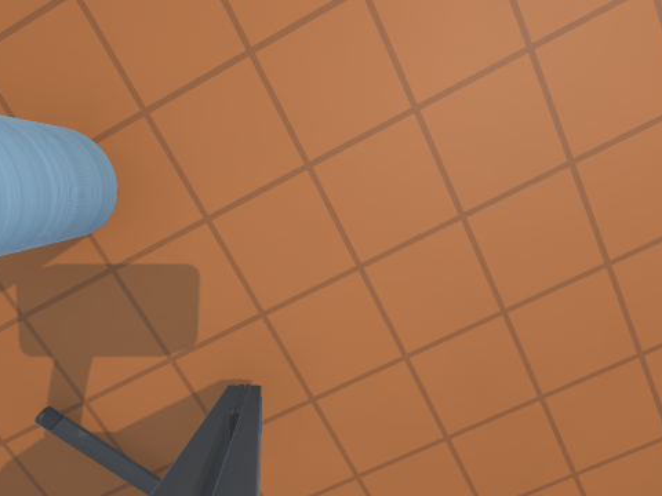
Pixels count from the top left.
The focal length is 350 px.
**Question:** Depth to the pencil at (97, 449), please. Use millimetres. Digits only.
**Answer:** 163

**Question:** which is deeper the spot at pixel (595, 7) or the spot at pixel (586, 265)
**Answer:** spot at pixel (586, 265)

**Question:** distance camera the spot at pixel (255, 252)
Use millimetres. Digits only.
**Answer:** 153

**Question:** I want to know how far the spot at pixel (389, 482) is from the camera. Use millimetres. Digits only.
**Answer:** 179

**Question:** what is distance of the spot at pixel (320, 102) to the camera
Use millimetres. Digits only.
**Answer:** 142

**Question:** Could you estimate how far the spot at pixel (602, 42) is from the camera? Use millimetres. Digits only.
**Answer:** 141

